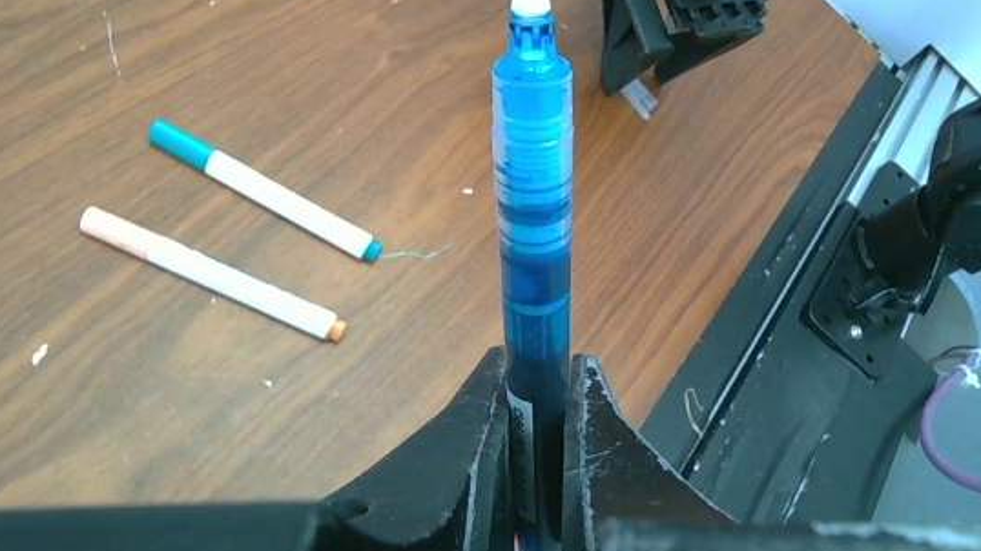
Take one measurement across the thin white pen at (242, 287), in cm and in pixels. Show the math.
Physical span ~ 12.3 cm
Opposite edges: (82, 216), (343, 332)
Span in pixels = sqrt((343 - 82)**2 + (332 - 216)**2) = 286 px
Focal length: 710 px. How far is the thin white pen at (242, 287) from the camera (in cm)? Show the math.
Depth = focal length * physical span / span in pixels = 710 * 12.3 / 286 = 30.5 cm
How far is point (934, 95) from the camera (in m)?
0.682
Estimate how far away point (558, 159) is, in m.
0.088
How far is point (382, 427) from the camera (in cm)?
33.4
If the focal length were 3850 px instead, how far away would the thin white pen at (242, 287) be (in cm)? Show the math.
Depth = focal length * physical span / span in pixels = 3850 * 12.3 / 286 = 165.6 cm
